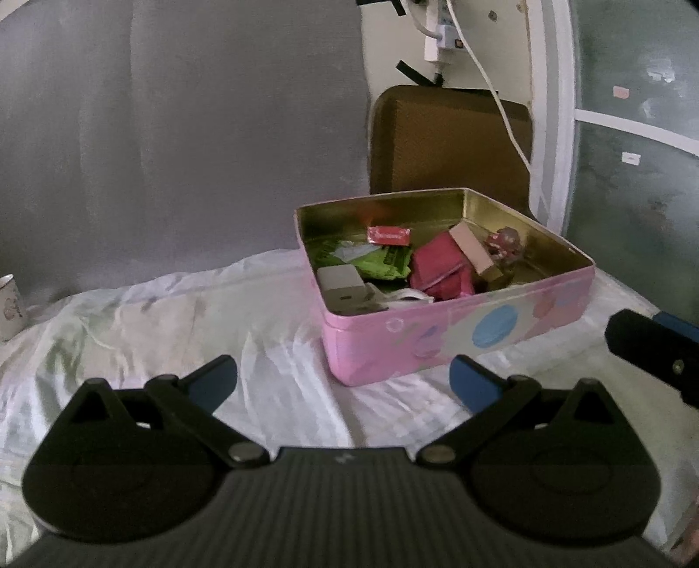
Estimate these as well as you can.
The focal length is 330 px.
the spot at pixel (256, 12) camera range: 34 cm
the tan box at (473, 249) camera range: 34 cm
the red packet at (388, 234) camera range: 42 cm
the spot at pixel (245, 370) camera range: 28 cm
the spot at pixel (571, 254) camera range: 32 cm
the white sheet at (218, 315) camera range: 35 cm
